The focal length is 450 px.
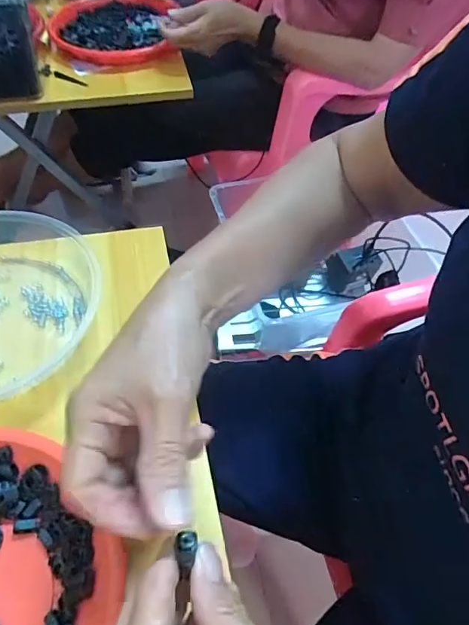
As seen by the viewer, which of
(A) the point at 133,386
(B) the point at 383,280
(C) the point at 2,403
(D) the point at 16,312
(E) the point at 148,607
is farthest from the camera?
(B) the point at 383,280

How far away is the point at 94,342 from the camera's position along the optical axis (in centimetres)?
37.9

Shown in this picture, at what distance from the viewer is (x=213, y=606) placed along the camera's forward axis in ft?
0.68

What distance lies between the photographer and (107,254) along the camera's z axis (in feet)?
1.49

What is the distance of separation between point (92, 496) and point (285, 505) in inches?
12.03

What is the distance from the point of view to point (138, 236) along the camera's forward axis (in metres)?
0.47

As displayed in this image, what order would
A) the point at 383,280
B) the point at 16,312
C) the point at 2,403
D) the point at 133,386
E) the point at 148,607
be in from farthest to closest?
the point at 383,280 → the point at 16,312 → the point at 2,403 → the point at 133,386 → the point at 148,607

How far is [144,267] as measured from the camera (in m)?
0.47

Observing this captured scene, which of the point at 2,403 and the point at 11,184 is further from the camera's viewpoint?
the point at 11,184

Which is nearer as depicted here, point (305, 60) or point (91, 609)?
point (91, 609)

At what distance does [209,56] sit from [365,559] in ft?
2.39

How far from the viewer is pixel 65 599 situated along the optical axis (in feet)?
0.89

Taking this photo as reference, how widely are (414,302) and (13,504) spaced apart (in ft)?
1.31

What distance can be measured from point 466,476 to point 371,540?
285 millimetres

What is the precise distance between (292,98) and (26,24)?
1.331 feet

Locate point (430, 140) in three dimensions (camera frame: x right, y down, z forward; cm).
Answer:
(11.4, -10.1, 26.3)

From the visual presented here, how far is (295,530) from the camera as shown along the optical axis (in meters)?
0.48

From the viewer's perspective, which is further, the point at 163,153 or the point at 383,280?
the point at 163,153

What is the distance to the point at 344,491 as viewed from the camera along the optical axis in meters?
0.48

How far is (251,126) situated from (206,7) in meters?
0.28

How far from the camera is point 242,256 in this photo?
0.30 m

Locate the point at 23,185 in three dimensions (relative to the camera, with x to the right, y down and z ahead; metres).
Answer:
(-0.495, -0.299, 1.023)

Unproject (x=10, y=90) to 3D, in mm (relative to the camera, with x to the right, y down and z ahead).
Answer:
(-332, -330, 637)
